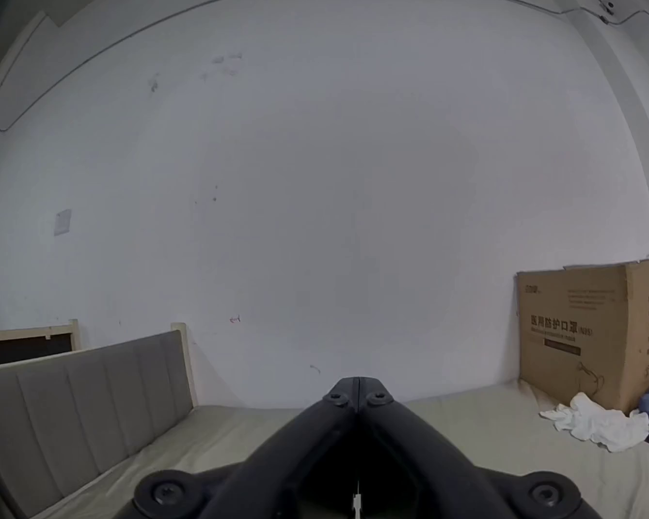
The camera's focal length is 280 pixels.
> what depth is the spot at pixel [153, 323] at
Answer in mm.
It's roughly 1185 millimetres from the lens.
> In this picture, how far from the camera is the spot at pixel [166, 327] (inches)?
Roughly 46.3 inches.
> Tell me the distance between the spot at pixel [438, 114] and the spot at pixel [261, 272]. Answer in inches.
Around 43.9 inches.
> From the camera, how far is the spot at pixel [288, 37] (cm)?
I'd say 128.1 centimetres.
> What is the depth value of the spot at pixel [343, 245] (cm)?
112.4 centimetres or so.
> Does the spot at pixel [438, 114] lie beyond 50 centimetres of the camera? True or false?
true
